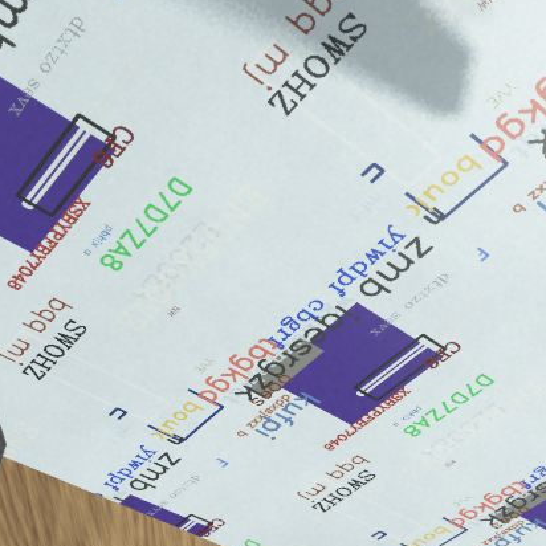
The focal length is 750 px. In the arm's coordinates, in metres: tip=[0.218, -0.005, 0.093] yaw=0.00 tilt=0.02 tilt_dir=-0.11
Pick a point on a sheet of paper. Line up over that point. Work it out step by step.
Sheet of paper: at (298, 191)
Spot straight below the gripper: (320, 180)
Error right in the picture ≈ -0.004 m
Error up in the picture ≈ -0.002 m
Picture right, in the arm's axes = (cos(yaw), sin(yaw)) = (cos(0.00), sin(0.00)) = (1.000, 0.000)
Picture up, in the arm's axes = (-sin(yaw), cos(yaw)) = (0.000, 1.000)
Move = error right × picture right + error up × picture up = -0.004 × (1.000, 0.000) + (-0.002) × (0.000, 1.000) = (-0.004, -0.002) m
New position = tip + move = (0.218, -0.005) + (-0.004, -0.002) = (0.214, -0.007) m
Length of the move = √((-0.004)² + (-0.002)²) = 0.004 m
Lined up before moving (within 0.02 m)? 0.004 < 0.02, so yes
